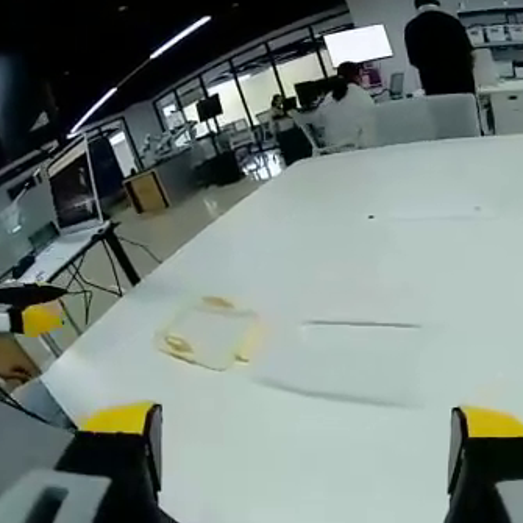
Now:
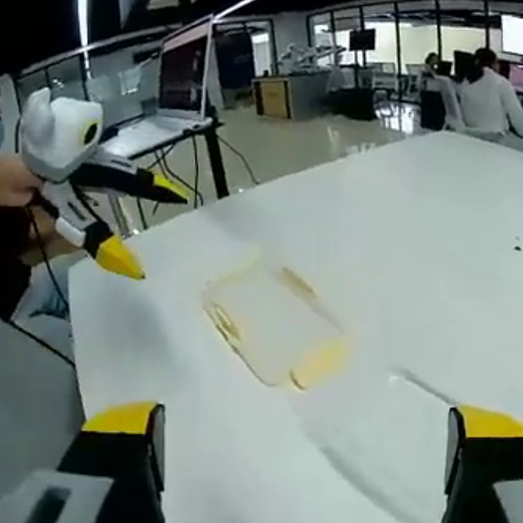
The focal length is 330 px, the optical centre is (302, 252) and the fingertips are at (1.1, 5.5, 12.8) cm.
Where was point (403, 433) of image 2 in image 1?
[328, 353]
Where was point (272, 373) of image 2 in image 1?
[222, 362]
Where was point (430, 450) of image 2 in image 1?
[352, 355]
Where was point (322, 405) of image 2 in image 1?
[264, 363]
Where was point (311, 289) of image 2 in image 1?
[228, 303]
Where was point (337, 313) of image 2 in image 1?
[253, 308]
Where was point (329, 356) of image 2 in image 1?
[257, 334]
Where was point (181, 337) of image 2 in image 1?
[149, 373]
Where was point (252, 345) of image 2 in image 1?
[201, 352]
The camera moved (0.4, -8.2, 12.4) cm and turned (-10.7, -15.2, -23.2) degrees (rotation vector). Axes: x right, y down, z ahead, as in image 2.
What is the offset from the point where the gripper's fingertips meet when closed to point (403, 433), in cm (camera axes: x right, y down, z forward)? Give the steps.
In image 1: (328, 353)
Lens distortion: too large to triangulate
Depth by eye: about 23.5 cm
Right of the camera: about 8.4 cm
Down from the camera: about 15.0 cm
From the fingertips = (right, down, depth) - fingertips = (8.4, 15.0, 23.5) - (1.1, 5.5, 12.8) = (7.3, 9.5, 10.7) cm
Between the fingers? no
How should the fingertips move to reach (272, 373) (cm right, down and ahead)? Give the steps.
In image 1: (222, 362)
Lens distortion: small
Corrected for the turn = (222, 362) rotated by (10.7, 15.2, 23.2) degrees = (288, 275)
Parallax in y = 275 - 373 = -98 px
Pixels from centre = 275 - 252 = 23 px
Depth = (focal length * move down - pixels from centre * move ahead) / parallax = (330 * (-8.2) - 23 * 12.4) / (-98) = (-2706 - 285.2) / (-98) = -2991.2 / (-98) = 30.5 cm
Right of the camera: about -3.0 cm
Down from the camera: about 11.9 cm
From the fingertips = (right, down, depth) - fingertips = (-3.0, 11.9, 30.5) - (1.1, 5.5, 12.8) = (-4.1, 6.4, 17.7) cm
Between the fingers? no
